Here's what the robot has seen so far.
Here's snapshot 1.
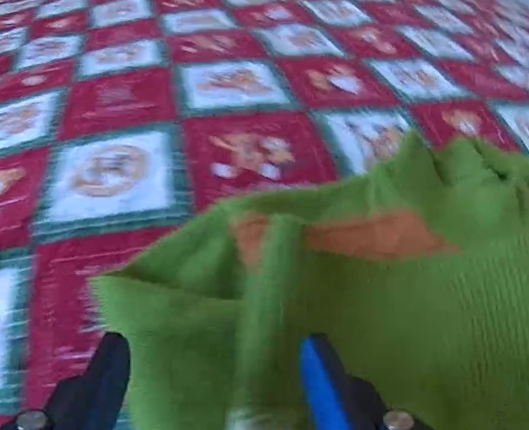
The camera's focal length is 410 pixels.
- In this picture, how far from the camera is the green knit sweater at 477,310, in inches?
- Approximately 6.2 inches.
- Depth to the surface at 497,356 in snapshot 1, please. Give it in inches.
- Approximately 5.6 inches.
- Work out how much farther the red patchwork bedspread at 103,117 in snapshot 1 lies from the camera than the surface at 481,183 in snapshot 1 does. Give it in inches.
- Approximately 1.7 inches.
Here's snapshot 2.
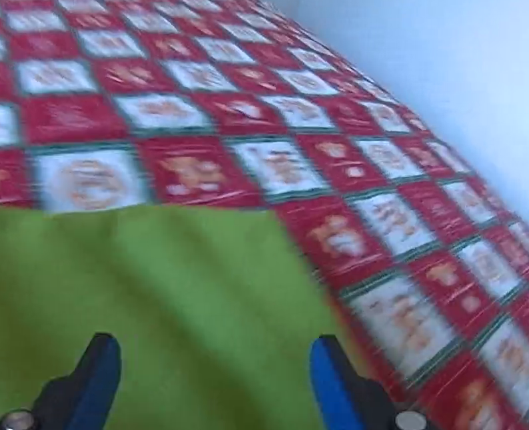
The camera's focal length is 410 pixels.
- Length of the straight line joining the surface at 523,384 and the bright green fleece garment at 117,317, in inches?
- Approximately 13.4 inches.
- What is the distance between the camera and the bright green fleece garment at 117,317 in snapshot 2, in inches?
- Approximately 7.2 inches.
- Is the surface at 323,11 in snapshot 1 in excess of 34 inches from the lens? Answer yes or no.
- No.
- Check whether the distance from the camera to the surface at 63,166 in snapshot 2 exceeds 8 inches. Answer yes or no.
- Yes.
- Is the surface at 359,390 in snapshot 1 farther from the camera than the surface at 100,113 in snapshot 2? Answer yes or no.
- No.
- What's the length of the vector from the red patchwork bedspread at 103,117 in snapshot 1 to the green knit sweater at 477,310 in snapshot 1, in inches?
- Approximately 10.8 inches.
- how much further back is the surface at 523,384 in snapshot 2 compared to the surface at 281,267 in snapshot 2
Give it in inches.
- Approximately 1.7 inches.
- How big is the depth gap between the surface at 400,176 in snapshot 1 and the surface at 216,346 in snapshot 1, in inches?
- Approximately 3.8 inches.
